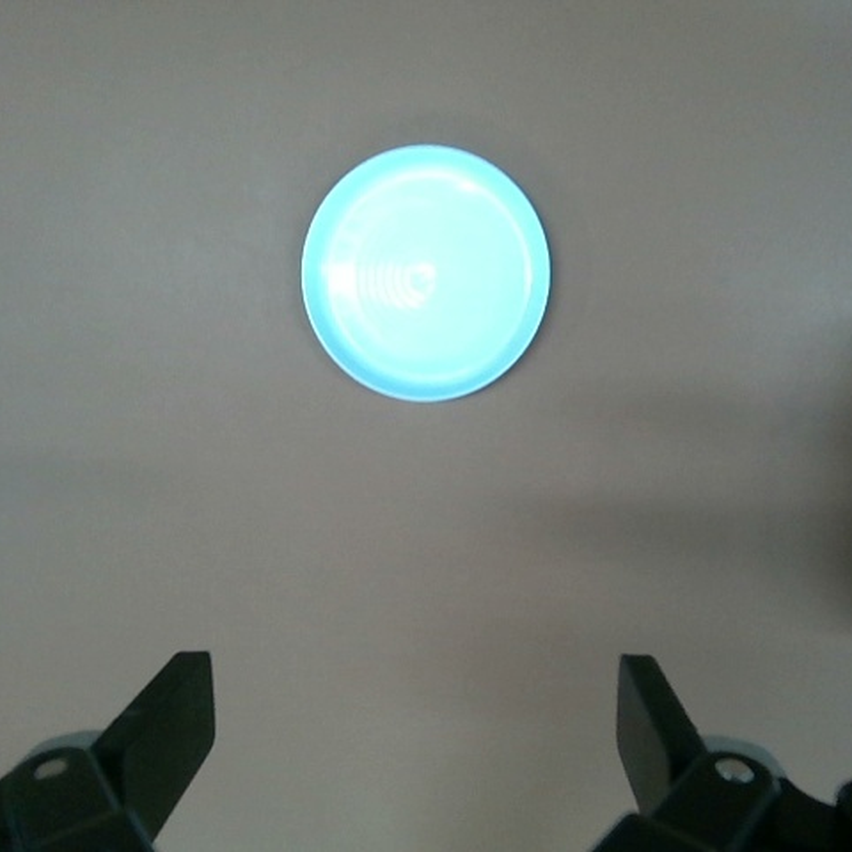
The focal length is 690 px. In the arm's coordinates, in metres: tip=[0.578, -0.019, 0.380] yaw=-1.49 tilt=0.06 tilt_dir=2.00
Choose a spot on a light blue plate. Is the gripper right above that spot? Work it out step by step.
Light blue plate: pixel (426, 272)
Going straight down, the gripper lands at: (475, 458)
Gap right in the picture ≈ -0.034 m
Gap up in the picture ≈ 0.144 m
Picture right, in the arm's axes = (cos(yaw), sin(yaw)) = (cos(-1.49), sin(-1.49)) = (0.081, -0.997)
Picture up, in the arm's axes = (-sin(yaw), cos(yaw)) = (0.997, 0.081)
Move = gap right × picture right + gap up × picture up = -0.034 × (0.081, -0.997) + 0.144 × (0.997, 0.081) = (0.141, 0.046) m
Target = tip + move = (0.578, -0.019) + (0.141, 0.046) = (0.719, 0.027) m
Distance to move = √(0.141² + 0.046²) = 0.148 m
Lined up (within 0.02 m)? 0.148 ≥ 0.02, so no
